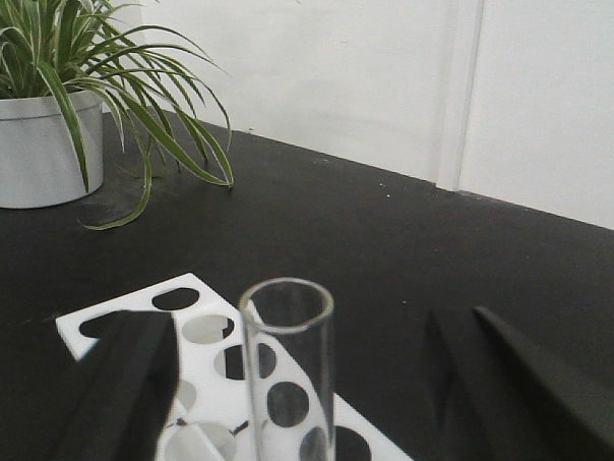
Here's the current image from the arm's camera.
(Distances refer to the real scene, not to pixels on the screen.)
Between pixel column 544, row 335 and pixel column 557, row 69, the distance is 31 centimetres.
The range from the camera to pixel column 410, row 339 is 38 centimetres.
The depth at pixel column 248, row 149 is 84 centimetres.
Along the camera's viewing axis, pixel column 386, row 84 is 70 centimetres out.
